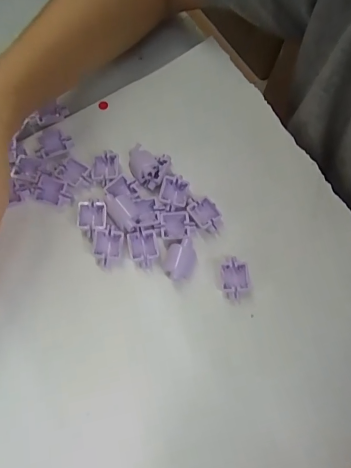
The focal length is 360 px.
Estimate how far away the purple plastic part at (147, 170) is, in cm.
26.5
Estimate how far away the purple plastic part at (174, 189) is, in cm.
26.1
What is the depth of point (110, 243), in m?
0.246
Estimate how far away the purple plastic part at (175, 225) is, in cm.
25.6
